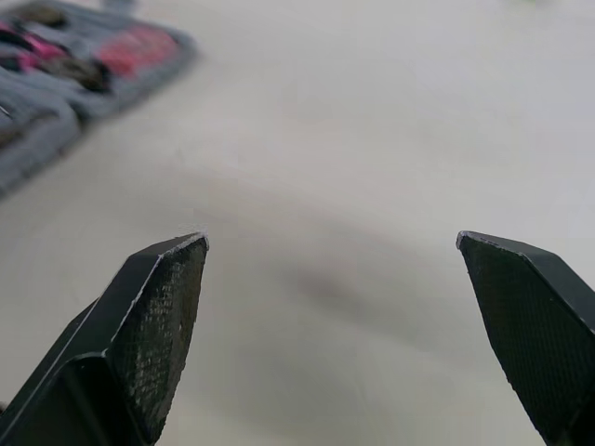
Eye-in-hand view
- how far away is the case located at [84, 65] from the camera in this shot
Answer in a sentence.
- From the viewpoint of this photo, the case located at [84, 65] is 28.7 cm away.
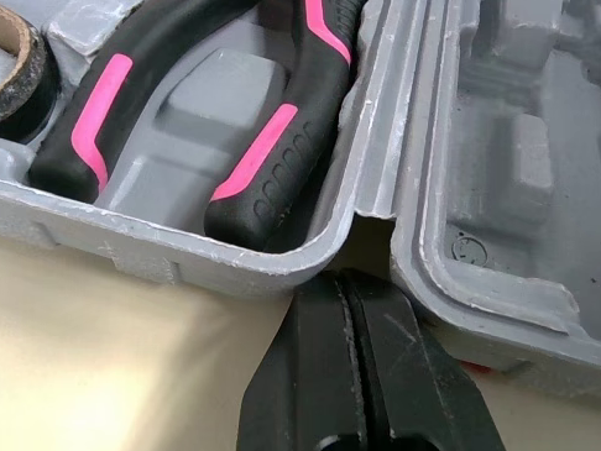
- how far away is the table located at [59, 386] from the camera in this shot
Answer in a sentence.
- From the viewpoint of this photo, the table located at [59, 386] is 8.3 cm away.
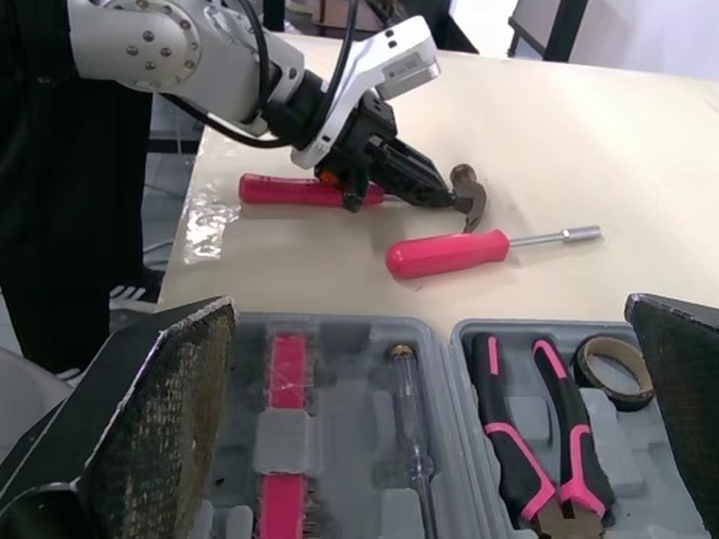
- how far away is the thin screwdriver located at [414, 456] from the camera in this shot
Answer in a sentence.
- From the viewpoint of this photo, the thin screwdriver located at [414, 456] is 24.8 cm away.
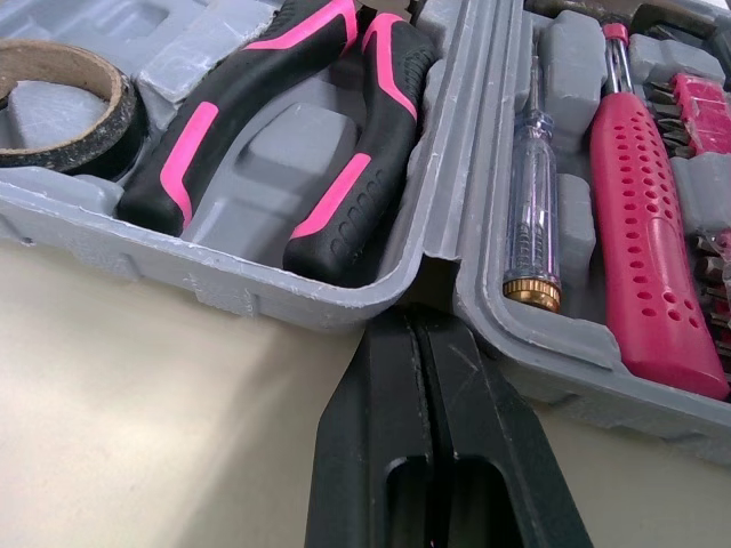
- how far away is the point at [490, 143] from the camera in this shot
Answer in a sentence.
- From the viewpoint of this photo, the point at [490, 143] is 11.3 cm away.
